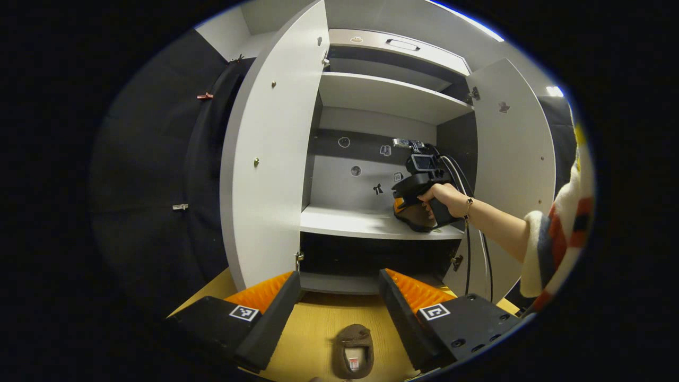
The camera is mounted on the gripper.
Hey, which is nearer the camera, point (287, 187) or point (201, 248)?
point (287, 187)
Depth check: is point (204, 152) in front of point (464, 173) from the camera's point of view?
No
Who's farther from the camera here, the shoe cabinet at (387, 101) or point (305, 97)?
shoe cabinet at (387, 101)
